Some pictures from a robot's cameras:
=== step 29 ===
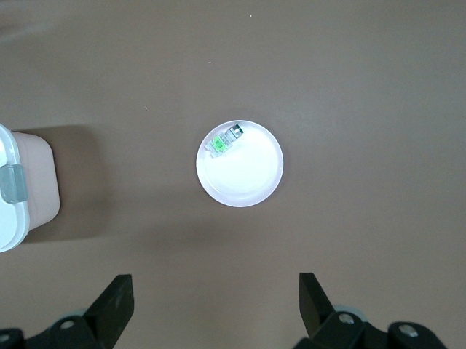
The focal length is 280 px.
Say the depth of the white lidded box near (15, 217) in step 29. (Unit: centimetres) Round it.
Approx. 48 cm
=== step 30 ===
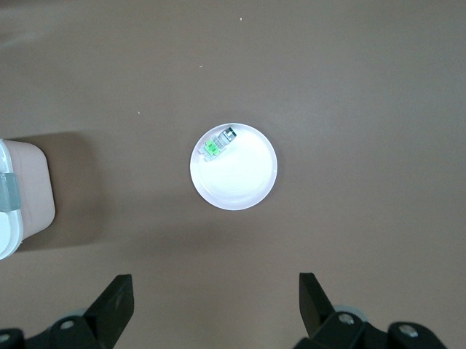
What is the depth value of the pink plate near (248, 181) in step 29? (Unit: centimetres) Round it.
Approx. 61 cm
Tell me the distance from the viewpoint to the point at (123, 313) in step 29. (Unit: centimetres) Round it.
Approx. 14 cm
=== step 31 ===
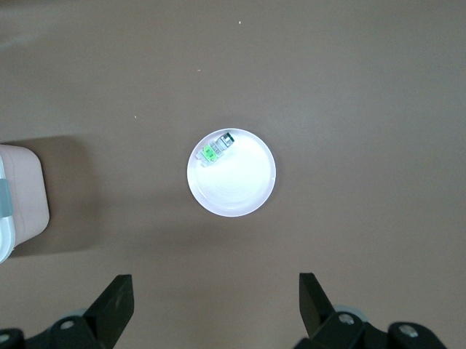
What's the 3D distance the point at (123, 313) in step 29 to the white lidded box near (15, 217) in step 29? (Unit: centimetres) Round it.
Approx. 47 cm
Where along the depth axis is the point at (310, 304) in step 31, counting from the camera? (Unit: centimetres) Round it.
Approx. 12 cm
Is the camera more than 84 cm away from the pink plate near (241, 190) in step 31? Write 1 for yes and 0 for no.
0
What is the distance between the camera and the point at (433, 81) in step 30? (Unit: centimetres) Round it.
Approx. 58 cm
